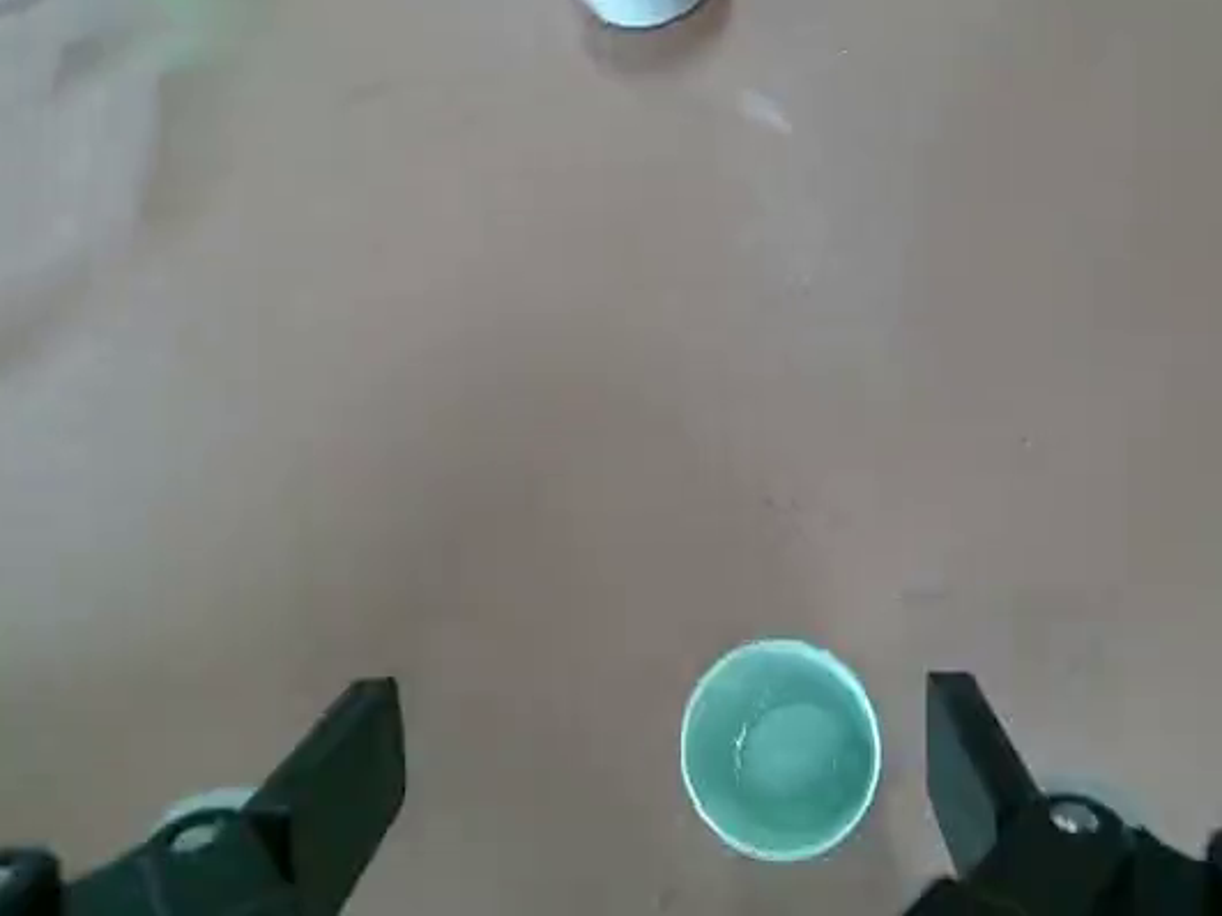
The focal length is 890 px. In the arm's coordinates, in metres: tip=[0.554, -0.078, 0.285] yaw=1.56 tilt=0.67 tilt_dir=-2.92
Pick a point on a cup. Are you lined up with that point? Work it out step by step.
Cup: pixel (781, 746)
Going straight down, the gripper lands at: (814, 801)
Offset right in the image ≈ -0.015 m
Offset up in the image ≈ 0.024 m
Image right, in the arm's axes = (cos(yaw), sin(yaw)) = (cos(1.56), sin(1.56)) = (0.011, 1.000)
Image up, in the arm's axes = (-sin(yaw), cos(yaw)) = (-1.000, 0.011)
Move = offset right * image right + offset up * image up = -0.015 * (0.011, 1.000) + 0.024 * (-1.000, 0.011) = (-0.024, -0.015) m
Target = tip + move = (0.554, -0.078) + (-0.024, -0.015) = (0.530, -0.093) m
Length of the move = sqrt((-0.024)^2 + (-0.015)^2) = 0.028 m
Lined up (within 0.02 m)? 0.028 >= 0.02, so no
